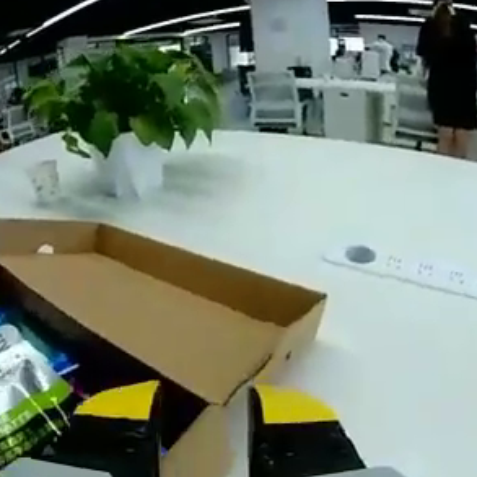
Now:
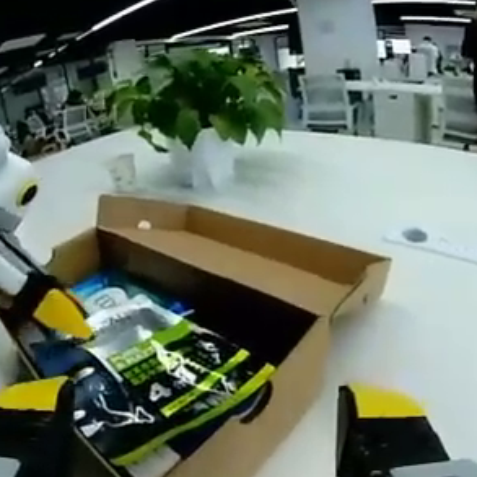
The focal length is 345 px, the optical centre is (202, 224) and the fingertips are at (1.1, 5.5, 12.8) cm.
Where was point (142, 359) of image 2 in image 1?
[10, 432]
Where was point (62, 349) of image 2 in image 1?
out of view
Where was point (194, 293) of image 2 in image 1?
[83, 341]
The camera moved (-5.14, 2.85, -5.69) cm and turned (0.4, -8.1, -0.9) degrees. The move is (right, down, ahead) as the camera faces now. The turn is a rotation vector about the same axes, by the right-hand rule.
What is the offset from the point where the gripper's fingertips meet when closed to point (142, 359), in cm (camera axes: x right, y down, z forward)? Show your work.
Same point in image 1: (10, 432)
Lens distortion: too large to triangulate
Estimated depth ~ 22.5 cm
Right of the camera ~ -4.2 cm
Down from the camera ~ 9.4 cm
Offset = (right, down, depth) - fingertips = (-4.2, 9.4, 22.5) - (1.1, 5.5, 12.8) = (-5.3, 3.9, 9.7) cm
Would closing now pinch that exact spot? no
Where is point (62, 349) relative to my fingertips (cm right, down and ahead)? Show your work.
Same point in image 1: out of view, so can't triangulate
Estimated depth ~ 24.1 cm
Right of the camera ~ -10.9 cm
Down from the camera ~ 9.7 cm
Offset = (right, down, depth) - fingertips = (-10.9, 9.7, 24.1) - (1.1, 5.5, 12.8) = (-12.0, 4.2, 11.3) cm
Would closing now pinch that exact spot? no
